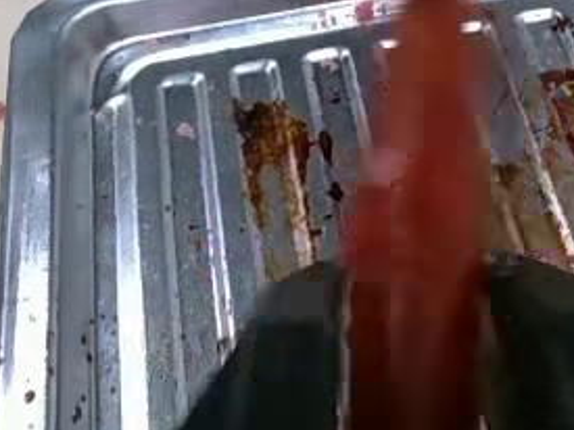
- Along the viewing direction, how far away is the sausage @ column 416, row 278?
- The sausage @ column 416, row 278 sits about 9.1 cm away.
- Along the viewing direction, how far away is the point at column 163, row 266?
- The point at column 163, row 266 sits about 12.1 cm away.
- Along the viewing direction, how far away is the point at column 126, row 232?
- The point at column 126, row 232 sits about 12.5 cm away.
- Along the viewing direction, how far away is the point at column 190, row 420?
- The point at column 190, row 420 sits about 7.5 cm away.
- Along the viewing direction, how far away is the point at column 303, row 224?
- The point at column 303, row 224 sits about 12.1 cm away.
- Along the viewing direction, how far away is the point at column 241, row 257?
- The point at column 241, row 257 sits about 12.0 cm away.
